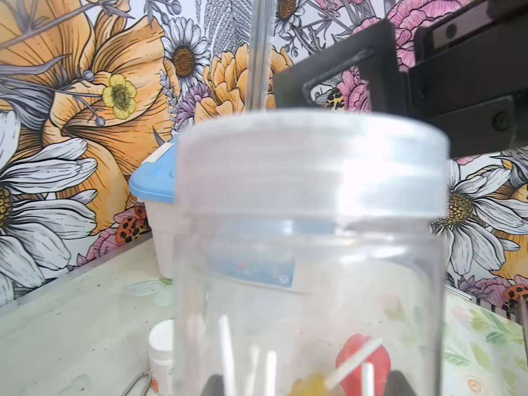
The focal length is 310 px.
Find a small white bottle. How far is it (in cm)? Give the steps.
Position in the image: (161, 360)
Endpoints: (160, 322), (160, 395)
Span in pixels = 395 - 322 = 73 px
Actual span ≈ 8.9 cm
Distance = focal length · actual span / span in pixels = 310 · 8.9 / 73 = 37.8 cm
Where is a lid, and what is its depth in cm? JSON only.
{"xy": [152, 179], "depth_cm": 43.9}
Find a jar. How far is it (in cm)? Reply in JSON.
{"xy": [327, 283], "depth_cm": 5.7}
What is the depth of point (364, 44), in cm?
13.3
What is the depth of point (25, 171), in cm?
43.5
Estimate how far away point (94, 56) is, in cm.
46.0
